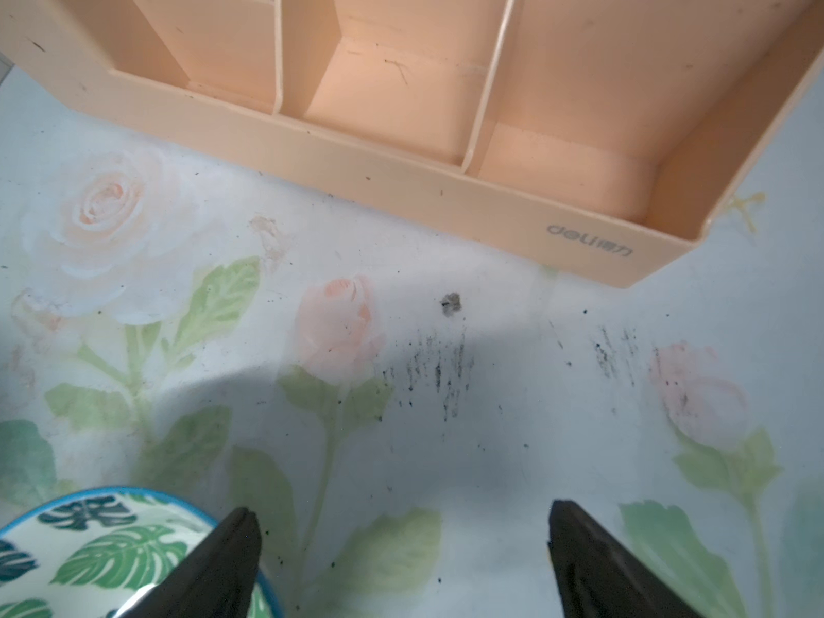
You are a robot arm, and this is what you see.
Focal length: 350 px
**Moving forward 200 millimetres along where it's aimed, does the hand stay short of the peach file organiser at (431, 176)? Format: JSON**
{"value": false}

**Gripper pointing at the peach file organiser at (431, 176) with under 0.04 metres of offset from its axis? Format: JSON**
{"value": false}

